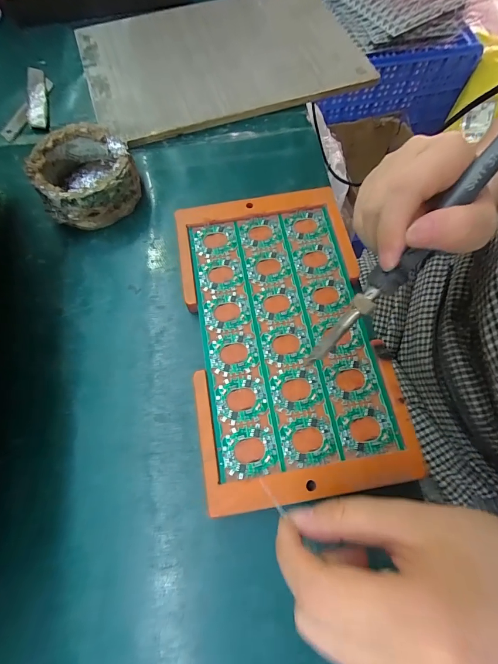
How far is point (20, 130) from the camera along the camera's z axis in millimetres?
341

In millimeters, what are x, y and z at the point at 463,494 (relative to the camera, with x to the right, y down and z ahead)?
(205, 156, 319)

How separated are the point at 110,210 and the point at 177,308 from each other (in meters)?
0.108

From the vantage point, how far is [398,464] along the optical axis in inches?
8.30

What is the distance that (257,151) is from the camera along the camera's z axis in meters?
0.332

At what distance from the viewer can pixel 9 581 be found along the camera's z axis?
20.6 cm

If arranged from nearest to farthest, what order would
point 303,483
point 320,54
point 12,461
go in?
point 303,483 < point 12,461 < point 320,54

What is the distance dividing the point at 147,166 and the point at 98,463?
0.888 feet

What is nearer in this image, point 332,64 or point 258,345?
point 258,345

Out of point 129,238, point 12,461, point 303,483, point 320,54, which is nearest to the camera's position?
point 303,483

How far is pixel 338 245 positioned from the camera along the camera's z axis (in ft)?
0.919

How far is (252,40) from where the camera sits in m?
0.378

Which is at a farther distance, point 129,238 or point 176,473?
point 129,238

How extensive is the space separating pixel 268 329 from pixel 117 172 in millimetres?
180

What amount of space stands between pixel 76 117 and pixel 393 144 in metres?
1.029

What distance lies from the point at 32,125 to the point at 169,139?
0.141 m

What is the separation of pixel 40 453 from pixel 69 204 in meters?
0.193

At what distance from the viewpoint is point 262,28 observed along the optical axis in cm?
38.5

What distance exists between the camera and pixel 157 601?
0.200 metres

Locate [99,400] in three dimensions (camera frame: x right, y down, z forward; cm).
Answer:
(-11.0, 5.1, 24.5)

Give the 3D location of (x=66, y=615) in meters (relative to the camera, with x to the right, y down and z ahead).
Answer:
(-0.108, 0.168, 0.198)

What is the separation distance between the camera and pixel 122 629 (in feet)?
0.643

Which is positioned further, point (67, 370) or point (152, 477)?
point (67, 370)
